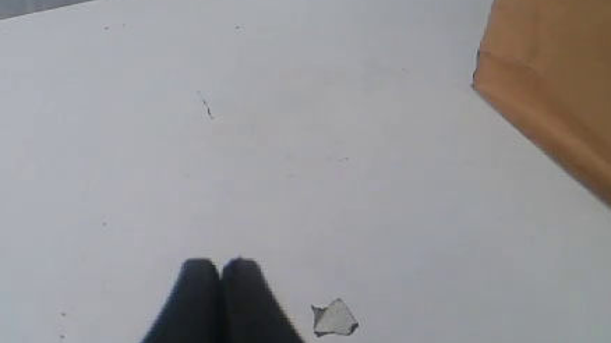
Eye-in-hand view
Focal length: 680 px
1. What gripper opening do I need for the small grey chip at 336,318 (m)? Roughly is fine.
0.02 meters
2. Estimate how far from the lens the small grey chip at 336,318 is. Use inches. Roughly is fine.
It's roughly 13 inches from the lens.
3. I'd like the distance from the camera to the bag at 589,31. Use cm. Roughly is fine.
It's 34 centimeters away.
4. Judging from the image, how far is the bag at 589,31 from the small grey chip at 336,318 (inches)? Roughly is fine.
7 inches or so.
